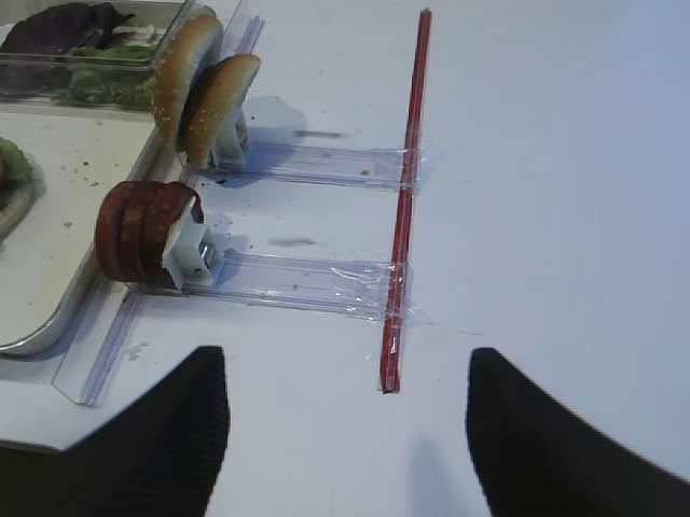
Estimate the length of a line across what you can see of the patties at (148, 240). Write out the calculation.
Actual size: about 5.9 cm
Edges: (148, 181), (148, 280)
Size in pixels = 280 - 181 = 99 px
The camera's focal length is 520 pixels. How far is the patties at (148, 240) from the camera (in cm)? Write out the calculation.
Distance = focal length * actual size / size in pixels = 520 * 5.9 / 99 = 31.0 cm
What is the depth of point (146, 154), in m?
0.383
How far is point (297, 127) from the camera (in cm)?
43.4
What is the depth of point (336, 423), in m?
0.286
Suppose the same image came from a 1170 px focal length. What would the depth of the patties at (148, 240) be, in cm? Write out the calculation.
Distance = focal length * actual size / size in pixels = 1170 * 5.9 / 99 = 69.7 cm
